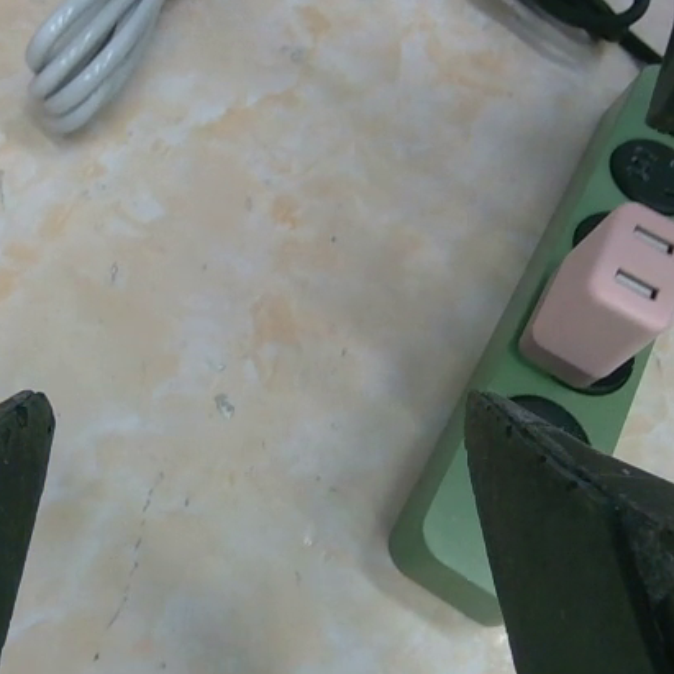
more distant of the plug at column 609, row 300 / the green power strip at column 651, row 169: green power strip
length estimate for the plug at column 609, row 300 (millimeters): 58
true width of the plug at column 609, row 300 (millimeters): 33
